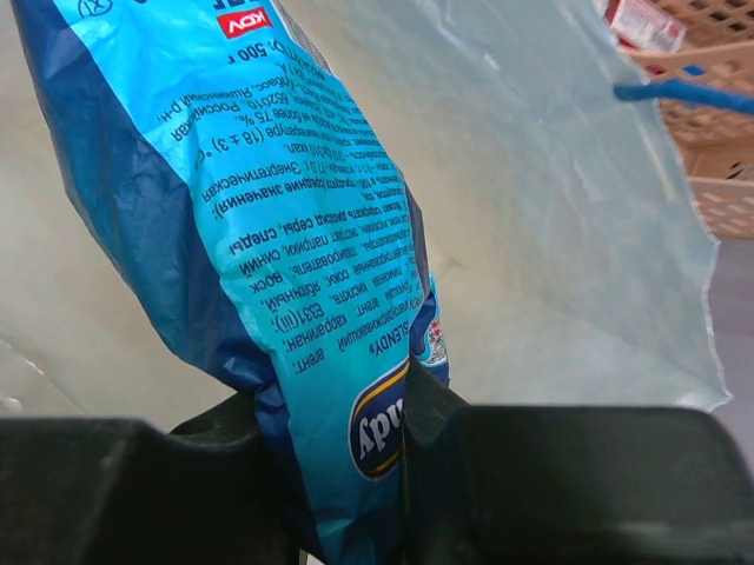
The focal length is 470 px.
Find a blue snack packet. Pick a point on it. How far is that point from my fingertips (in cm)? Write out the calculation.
Where the fingertips would meet: at (352, 339), depth ≈ 14.9 cm
Blue snack packet: at (229, 175), depth ≈ 7.3 cm
Ahead = object depth - fingertip depth = 7.3 - 14.9 = -7.6 cm
Right of the fingertips ≈ -1.5 cm
Down from the fingertips ≈ -3.4 cm
Distance = √(ahead² + right² + down²) = √((-7.6)² + (-1.5)² + (-3.4)²) = 8.5 cm
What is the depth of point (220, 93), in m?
0.076
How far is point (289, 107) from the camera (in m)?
0.082
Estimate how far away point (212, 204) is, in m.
0.071
